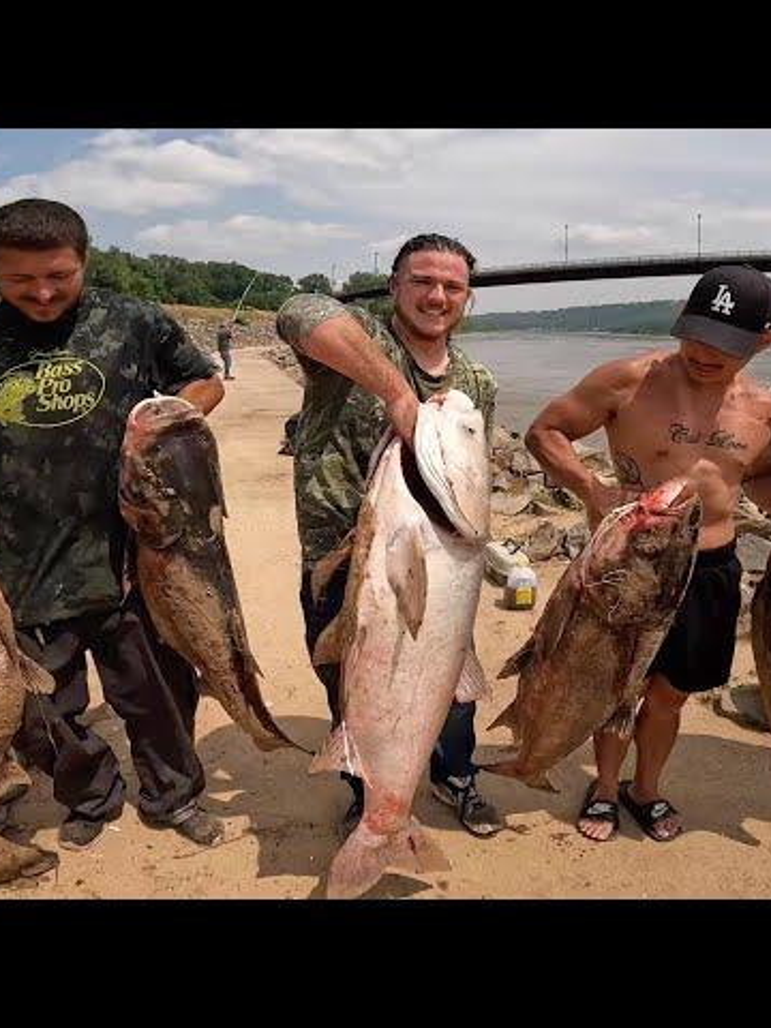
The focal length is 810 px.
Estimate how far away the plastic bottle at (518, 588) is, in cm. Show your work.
Edge pixels: (520, 567), (520, 611)
Actual size: about 40.2 cm
Apparent size = 611 - 567 = 44 px
Distance = focal length * actual size / apparent size = 810 * 40.2 / 44 = 740.0 cm
